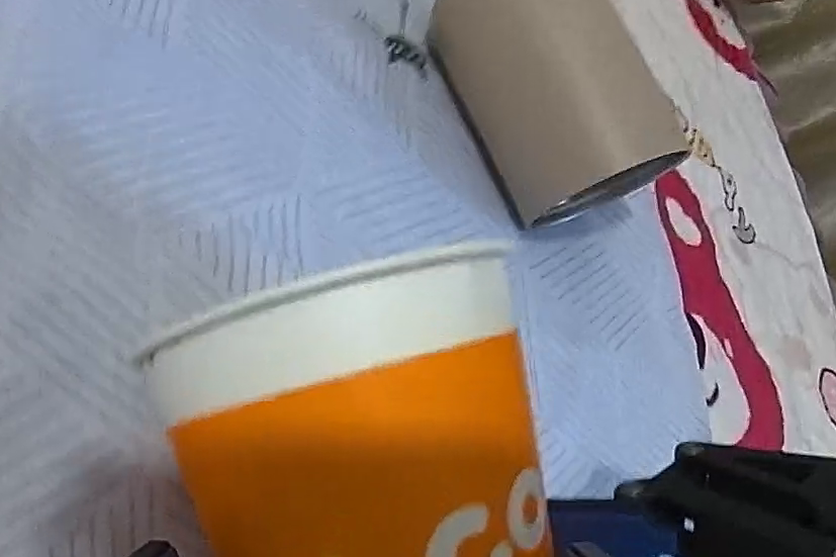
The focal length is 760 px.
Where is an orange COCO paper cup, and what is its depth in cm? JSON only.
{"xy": [387, 503], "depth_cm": 13.0}
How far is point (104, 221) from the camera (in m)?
0.190
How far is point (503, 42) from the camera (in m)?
0.264
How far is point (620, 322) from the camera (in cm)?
33.0
